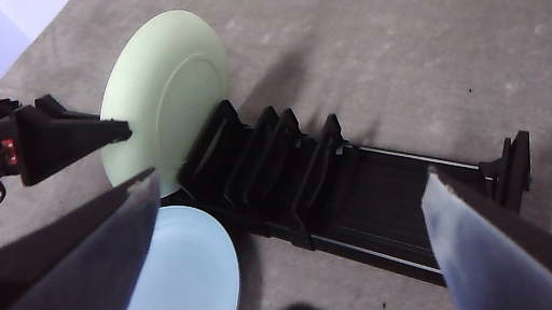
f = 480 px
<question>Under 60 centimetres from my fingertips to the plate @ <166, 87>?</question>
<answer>Yes.</answer>
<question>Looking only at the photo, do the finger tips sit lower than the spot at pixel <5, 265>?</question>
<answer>No.</answer>
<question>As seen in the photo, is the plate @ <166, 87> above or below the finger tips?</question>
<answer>Above.</answer>
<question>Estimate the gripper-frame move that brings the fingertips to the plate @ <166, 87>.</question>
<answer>11.5 centimetres to the left, 8.9 centimetres down and 29.9 centimetres forward.</answer>
